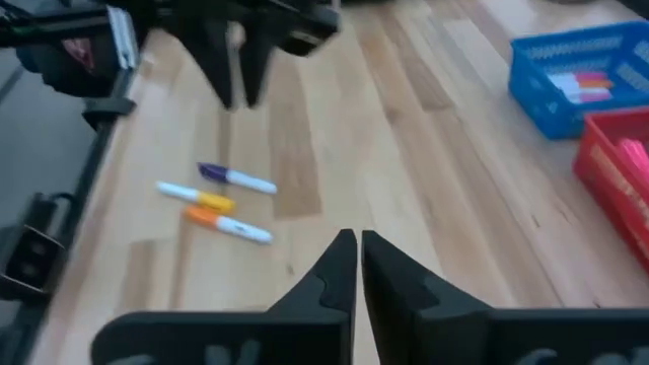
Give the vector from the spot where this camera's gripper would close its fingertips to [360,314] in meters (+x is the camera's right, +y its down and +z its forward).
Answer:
(0.016, 0.080, 0.137)

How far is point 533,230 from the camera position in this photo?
10.93 inches

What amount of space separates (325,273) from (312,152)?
0.918 ft

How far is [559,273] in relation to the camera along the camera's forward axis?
25.5 centimetres

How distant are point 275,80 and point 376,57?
0.463ft

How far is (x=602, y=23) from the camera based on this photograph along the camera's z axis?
0.458 metres

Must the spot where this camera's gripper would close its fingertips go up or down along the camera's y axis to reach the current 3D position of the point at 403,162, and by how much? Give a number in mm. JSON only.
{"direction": "up", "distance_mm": 40}

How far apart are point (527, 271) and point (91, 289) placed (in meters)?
0.356

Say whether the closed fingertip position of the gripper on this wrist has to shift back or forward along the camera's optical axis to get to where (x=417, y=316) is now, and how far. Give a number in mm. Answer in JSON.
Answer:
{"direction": "back", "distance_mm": 51}

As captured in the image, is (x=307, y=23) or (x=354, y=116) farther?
(x=354, y=116)

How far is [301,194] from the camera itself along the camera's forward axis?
0.317 meters

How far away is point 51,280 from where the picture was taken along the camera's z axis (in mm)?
267

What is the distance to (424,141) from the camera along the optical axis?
34.8 centimetres

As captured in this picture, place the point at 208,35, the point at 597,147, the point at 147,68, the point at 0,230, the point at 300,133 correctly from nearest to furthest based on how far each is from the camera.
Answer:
the point at 208,35 < the point at 0,230 < the point at 597,147 < the point at 300,133 < the point at 147,68

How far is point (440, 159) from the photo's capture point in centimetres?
33.1

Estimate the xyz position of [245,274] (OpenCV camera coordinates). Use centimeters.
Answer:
(-6.6, 7.4, 27.1)

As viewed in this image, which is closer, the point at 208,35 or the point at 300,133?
the point at 208,35

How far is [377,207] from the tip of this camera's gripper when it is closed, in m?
0.197

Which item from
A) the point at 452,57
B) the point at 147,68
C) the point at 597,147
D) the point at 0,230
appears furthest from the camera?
the point at 147,68

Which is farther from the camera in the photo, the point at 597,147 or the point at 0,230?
the point at 597,147

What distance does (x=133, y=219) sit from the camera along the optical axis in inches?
12.27

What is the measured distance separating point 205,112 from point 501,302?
1.195 ft

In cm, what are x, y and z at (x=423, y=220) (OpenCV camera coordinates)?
(8.7, 3.2, 29.1)

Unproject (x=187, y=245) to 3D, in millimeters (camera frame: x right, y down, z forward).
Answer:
(-123, 55, 291)

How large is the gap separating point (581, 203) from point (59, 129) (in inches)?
82.63

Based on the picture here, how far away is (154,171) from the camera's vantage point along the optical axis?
34.7 cm

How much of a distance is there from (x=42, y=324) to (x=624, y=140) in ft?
1.632
